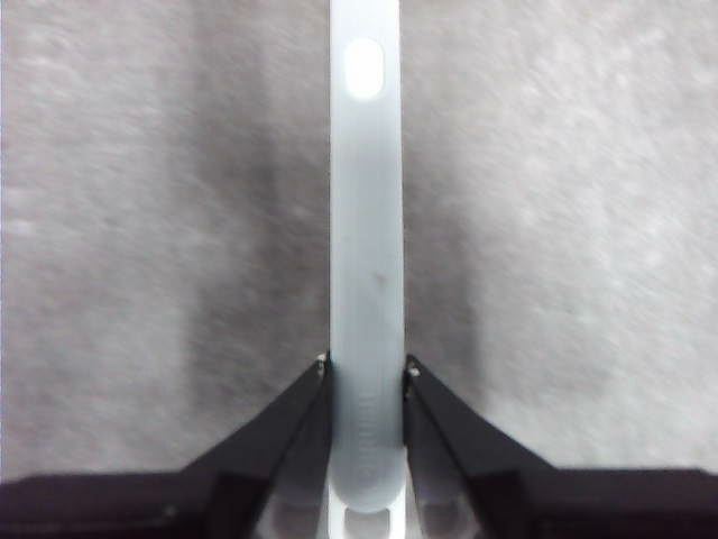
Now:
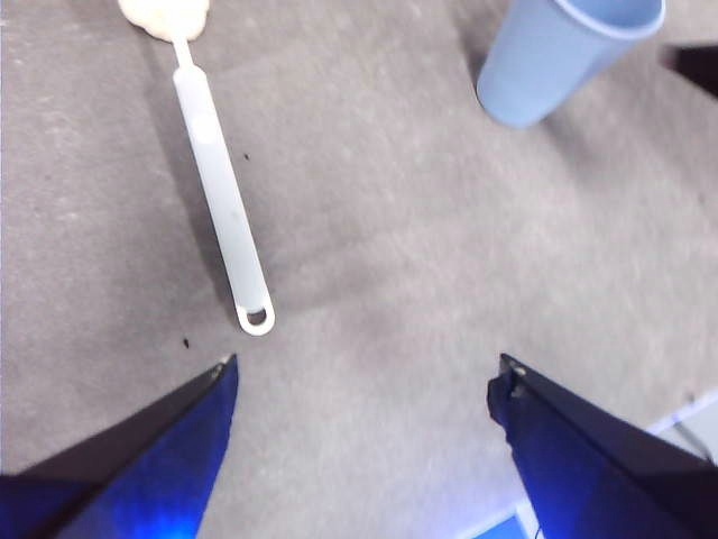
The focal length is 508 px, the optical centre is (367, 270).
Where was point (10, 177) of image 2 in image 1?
out of view
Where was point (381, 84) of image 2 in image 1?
[617, 109]
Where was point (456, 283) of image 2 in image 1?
hidden
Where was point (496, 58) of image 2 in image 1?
out of view
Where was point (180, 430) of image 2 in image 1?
on the gripper
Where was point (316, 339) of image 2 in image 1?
out of view
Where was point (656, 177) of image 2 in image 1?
out of view
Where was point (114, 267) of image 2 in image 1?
[66, 342]
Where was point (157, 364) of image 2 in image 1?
out of view
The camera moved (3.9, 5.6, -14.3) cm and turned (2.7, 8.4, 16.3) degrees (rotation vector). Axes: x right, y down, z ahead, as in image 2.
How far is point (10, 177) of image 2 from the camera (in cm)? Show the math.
Match in image 1: out of view, so can't triangulate
Depth by eye ≈ 28.0 cm
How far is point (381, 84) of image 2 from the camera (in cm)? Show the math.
Match in image 1: (617, 109)
Lens distortion: small
Without the rotation = (617, 109) rotated by (-2.7, -8.4, -16.3) degrees = (481, 93)
Parallax in x = 481 - 381 = 100 px
Pixels from centre = 481 - 367 = 114 px
Depth = (focal length × move right - pixels from centre × move ahead) / parallax = (508 × 3.9 - 114 × (-14.3)) / 100 = (1981.2 - (-1630.2)) / 100 = 3611.4 / 100 = 36.1 cm
